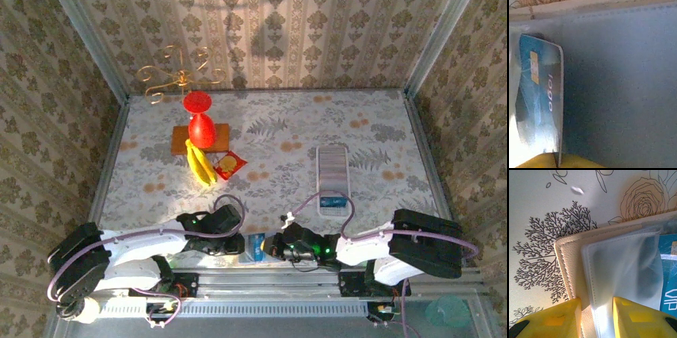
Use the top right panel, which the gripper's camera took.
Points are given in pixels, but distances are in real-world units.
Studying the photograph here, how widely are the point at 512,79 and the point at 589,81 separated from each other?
1.72 inches

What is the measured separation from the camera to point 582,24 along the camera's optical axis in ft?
0.320

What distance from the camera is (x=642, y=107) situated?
0.090 meters

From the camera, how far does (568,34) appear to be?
0.103 meters

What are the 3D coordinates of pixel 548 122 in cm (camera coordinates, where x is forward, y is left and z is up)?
(10.9, 1.7, -1.4)

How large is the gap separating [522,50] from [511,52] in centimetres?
1.1

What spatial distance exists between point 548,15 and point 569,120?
43mm

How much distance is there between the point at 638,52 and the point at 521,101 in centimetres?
6.2

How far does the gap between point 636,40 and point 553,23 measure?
0.037 metres

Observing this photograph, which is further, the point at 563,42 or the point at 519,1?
the point at 519,1

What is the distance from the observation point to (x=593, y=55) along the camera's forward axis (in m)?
0.097

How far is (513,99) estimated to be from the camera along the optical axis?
0.428 feet

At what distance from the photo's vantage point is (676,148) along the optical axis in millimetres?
85

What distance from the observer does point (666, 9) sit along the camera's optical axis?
77 millimetres

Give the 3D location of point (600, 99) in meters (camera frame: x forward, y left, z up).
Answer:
(0.100, -0.002, -0.005)

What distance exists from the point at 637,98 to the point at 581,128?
30 millimetres

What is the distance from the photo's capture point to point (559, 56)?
0.094 metres

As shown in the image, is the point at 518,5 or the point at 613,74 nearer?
the point at 613,74

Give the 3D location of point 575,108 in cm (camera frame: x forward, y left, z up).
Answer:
(11.0, 0.7, -0.9)

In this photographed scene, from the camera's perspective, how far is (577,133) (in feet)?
0.370

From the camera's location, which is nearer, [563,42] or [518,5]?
[563,42]
